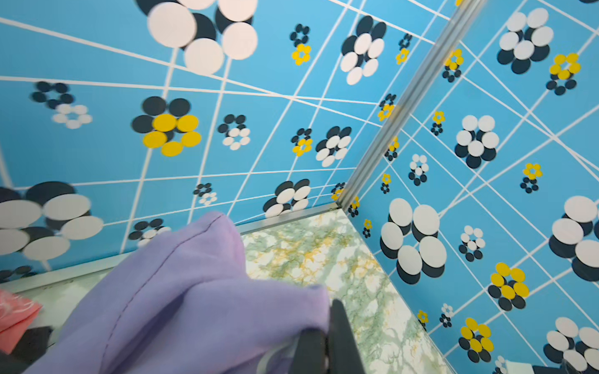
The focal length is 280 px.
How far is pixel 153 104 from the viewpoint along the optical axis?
0.43 m

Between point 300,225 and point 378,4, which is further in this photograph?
point 300,225

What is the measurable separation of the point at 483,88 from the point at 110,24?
71.1 centimetres

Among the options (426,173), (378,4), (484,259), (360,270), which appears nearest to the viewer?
(378,4)

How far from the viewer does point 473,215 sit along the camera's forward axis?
2.202 ft

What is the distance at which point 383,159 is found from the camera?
85.4 cm

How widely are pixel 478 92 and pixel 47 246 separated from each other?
2.976ft

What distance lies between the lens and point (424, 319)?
816 mm

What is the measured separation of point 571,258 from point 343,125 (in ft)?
1.77

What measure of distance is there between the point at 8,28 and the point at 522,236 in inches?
34.66

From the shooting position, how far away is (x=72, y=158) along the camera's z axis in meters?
0.43

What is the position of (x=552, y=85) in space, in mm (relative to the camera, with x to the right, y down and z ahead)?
(511, -190, 509)

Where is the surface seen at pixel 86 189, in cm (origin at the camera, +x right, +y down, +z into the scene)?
(-33.9, 0.1, 48.4)

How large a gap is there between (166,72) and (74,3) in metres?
0.12

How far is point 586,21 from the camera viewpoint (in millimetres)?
454

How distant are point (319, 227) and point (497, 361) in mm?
522

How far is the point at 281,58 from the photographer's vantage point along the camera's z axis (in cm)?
47.3

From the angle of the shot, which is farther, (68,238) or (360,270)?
(360,270)

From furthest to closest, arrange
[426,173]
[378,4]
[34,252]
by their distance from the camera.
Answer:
[426,173] > [34,252] > [378,4]

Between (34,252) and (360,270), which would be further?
(360,270)

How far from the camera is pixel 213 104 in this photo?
0.48 metres

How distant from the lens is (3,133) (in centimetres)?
36.8

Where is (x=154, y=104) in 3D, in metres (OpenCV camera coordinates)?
(-0.214, -0.118, 0.428)
